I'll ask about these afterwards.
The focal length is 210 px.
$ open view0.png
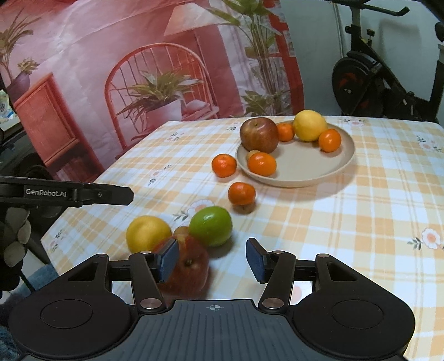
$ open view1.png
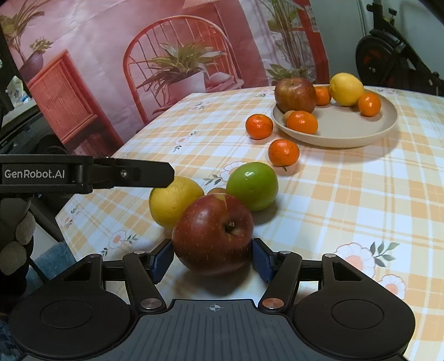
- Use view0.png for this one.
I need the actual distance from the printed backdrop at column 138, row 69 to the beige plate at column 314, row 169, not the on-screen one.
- 26.8 in
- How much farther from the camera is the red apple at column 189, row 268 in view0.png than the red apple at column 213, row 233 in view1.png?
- 2.0 in
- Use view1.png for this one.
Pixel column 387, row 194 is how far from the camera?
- 5.7 in
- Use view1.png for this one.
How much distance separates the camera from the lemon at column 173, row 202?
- 7.3 in
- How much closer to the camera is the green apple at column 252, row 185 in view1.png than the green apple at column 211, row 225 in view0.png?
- 1.5 in
